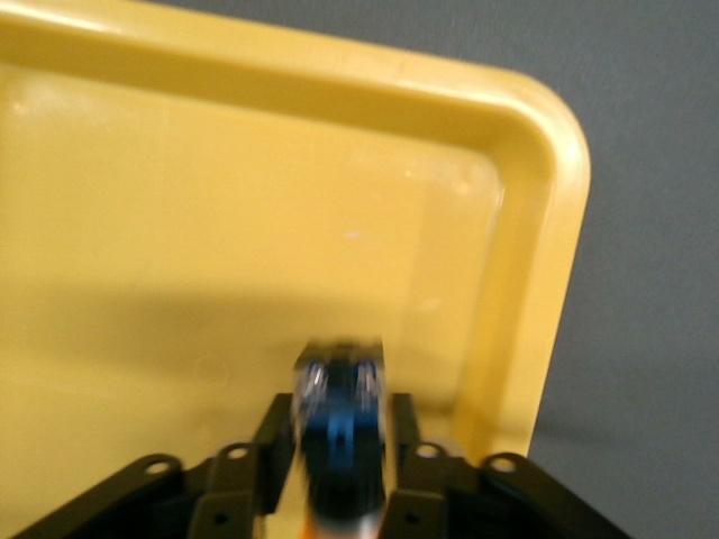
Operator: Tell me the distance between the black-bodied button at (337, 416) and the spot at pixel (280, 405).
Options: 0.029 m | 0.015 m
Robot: 0.029 m
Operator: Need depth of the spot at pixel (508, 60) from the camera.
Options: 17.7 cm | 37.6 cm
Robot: 17.7 cm
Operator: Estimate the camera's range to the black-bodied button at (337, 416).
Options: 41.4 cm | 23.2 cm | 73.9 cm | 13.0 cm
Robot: 13.0 cm
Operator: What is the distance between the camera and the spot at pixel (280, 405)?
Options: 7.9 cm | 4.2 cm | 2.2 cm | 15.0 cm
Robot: 15.0 cm
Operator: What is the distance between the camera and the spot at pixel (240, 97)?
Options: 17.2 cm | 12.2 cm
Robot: 17.2 cm
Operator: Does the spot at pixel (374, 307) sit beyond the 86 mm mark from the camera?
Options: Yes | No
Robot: Yes
